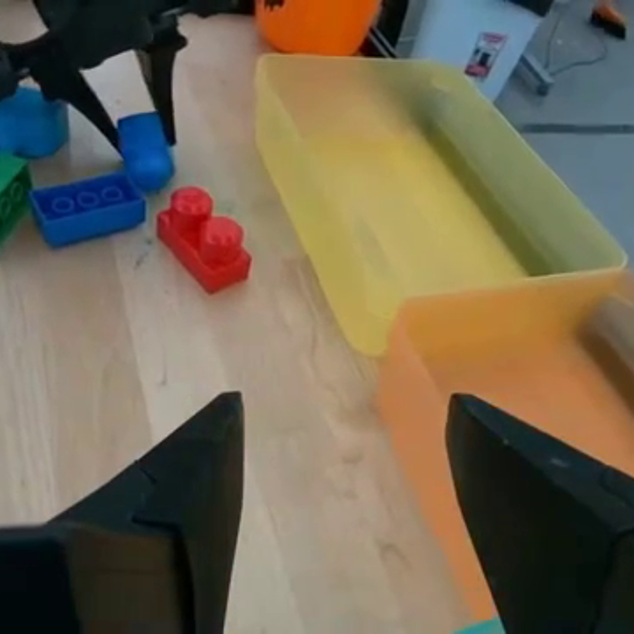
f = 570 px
Splitting the image with a vertical line between the red brick at 203,238 and the flat blue brick at 85,210, is the red brick at 203,238 in the right or left part?
=> right
Hooking the flat blue brick at 85,210 and towing it leftward across the picture would take it which way, away from the centre or toward the centre?
=> away from the centre
